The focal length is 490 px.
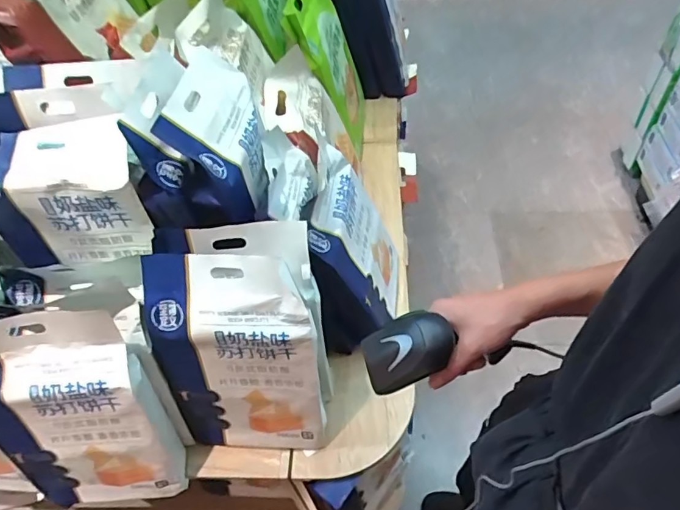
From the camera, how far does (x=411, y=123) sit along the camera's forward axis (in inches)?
90.63

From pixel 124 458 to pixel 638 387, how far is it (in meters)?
0.665

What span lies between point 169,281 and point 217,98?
255 millimetres

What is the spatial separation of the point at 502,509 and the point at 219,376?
0.402m

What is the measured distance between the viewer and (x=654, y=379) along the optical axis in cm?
25.6

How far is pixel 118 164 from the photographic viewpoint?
0.593 m

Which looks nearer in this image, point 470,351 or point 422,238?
point 470,351

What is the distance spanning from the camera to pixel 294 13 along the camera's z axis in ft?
3.248

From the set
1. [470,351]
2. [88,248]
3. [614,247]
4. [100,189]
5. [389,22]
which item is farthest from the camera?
[614,247]

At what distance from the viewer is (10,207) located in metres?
0.620

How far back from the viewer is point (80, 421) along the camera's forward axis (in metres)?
0.637

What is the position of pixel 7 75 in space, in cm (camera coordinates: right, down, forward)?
(-46.8, -25.2, 68.6)

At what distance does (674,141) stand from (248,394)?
1813mm

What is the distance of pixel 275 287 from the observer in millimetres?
601

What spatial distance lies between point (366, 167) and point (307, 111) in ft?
1.027

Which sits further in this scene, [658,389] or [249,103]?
[249,103]

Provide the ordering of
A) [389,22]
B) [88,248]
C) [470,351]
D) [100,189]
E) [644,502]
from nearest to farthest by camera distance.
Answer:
1. [644,502]
2. [470,351]
3. [100,189]
4. [88,248]
5. [389,22]

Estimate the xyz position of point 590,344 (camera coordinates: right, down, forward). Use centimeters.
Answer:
(19.0, 6.8, 36.6)

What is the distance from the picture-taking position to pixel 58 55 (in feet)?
2.229

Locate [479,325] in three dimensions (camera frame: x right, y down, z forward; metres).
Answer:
(0.143, 0.073, 0.499)

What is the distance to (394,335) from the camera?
20.02 inches

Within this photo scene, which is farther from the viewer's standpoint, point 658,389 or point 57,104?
point 57,104

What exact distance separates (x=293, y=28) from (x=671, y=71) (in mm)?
1608
